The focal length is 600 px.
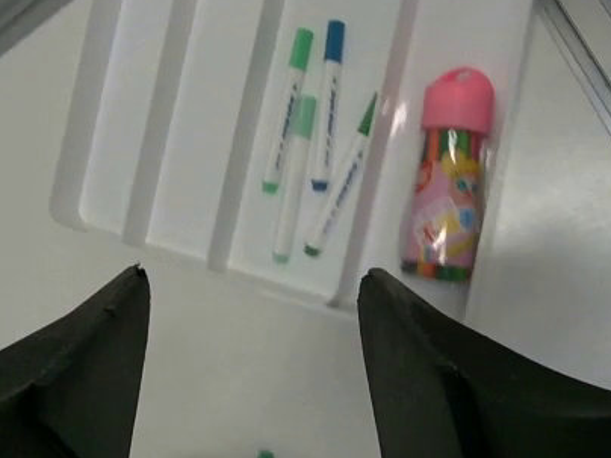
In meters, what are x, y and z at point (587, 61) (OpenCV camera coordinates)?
(0.175, -0.105, 0.375)

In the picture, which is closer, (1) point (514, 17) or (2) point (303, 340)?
(1) point (514, 17)

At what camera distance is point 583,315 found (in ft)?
1.21

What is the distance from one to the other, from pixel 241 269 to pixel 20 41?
32.6 centimetres

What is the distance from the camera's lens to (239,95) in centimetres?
45.3

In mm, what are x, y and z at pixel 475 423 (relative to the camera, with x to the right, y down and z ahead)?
(20, 23, 72)

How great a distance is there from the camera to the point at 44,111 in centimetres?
53.1

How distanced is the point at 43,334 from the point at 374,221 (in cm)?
32.7

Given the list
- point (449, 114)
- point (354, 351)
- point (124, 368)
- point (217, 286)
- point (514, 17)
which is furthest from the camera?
point (217, 286)

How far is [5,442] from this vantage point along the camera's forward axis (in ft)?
0.21

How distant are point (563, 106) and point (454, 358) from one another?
1.076 feet

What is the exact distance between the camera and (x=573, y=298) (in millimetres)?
371

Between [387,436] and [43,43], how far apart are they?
53.6cm

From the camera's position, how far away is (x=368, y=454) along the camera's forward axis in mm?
417

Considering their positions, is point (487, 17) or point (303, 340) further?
point (303, 340)

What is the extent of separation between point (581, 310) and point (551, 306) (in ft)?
0.06

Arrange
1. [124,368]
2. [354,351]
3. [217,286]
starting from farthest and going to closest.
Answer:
[217,286]
[354,351]
[124,368]

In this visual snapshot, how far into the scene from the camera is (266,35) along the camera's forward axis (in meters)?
0.44

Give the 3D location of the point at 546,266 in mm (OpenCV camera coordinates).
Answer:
(147, 23, 377)

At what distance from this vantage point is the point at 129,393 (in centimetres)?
12.3

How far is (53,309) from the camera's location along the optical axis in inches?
20.58

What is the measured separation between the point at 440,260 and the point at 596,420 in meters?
0.31
